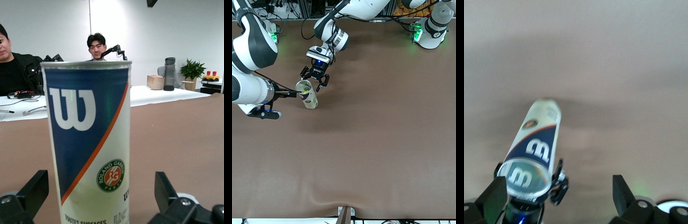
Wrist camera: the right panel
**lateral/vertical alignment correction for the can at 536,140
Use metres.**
left by 0.043, then up by 0.003

